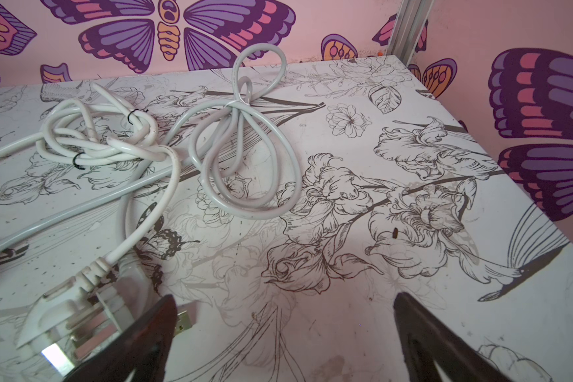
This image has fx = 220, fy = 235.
(1) I need the distance between the fingertips and the USB connector @ (185, 320). (Unit: centimetres)
Solution: I estimate 9.6 cm.
(2) how much sideways and how much vertical for the gripper to target the white plug @ (63, 326)
(Unit: centimetres)
Solution: The offset is 13.0 cm to the left and 4.1 cm down.
(3) In the direction the gripper is pointing, how far off is the white plug @ (63, 326) (centimetres)?
Solution: Something like 1.7 cm.
